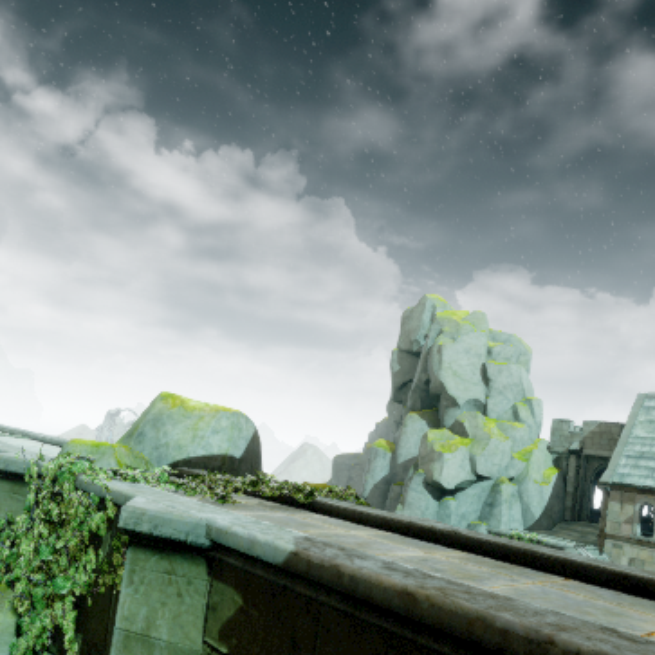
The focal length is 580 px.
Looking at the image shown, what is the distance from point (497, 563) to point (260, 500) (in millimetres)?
4684

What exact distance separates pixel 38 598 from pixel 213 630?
3.85 meters

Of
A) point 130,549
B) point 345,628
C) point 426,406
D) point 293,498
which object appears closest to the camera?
point 345,628

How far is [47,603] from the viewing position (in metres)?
7.24

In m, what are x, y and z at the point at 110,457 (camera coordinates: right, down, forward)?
(-4.61, 2.82, 11.85)

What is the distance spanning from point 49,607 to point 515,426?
37.2 metres

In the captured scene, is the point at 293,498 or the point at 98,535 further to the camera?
the point at 293,498

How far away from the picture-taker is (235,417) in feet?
44.7

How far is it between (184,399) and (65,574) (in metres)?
6.73

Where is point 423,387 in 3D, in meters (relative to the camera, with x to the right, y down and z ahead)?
(7.47, 5.00, 45.34)

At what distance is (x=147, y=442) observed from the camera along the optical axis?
12990 mm

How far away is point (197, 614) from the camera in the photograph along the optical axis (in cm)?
508

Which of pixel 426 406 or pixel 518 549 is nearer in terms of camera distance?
pixel 518 549

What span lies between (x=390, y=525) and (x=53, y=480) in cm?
504

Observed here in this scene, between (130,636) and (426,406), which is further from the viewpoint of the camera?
(426,406)

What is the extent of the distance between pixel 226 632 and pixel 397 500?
38497mm

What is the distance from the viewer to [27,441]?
61.3ft

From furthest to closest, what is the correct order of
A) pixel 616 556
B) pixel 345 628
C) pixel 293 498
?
pixel 616 556, pixel 293 498, pixel 345 628

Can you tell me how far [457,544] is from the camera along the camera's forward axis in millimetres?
7097

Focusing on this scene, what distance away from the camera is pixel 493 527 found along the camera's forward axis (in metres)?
36.3

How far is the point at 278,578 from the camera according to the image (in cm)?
438

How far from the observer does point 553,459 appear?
4041cm

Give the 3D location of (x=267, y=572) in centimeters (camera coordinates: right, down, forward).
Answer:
(-49, 203, 449)
